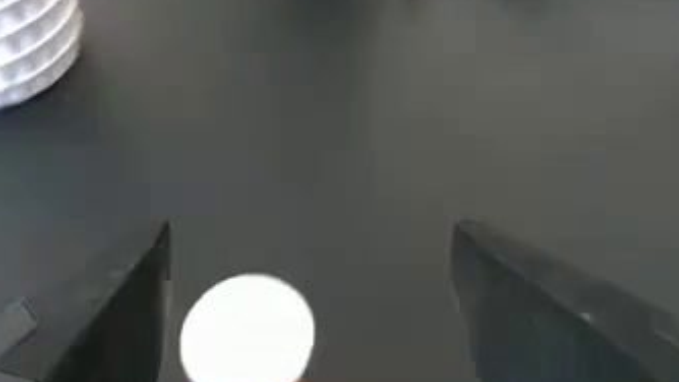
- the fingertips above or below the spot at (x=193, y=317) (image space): Above.
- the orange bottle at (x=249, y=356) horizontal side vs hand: Left.
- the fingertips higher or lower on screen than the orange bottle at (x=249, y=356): Higher.
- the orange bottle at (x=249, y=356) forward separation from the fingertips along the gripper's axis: 87 millimeters.
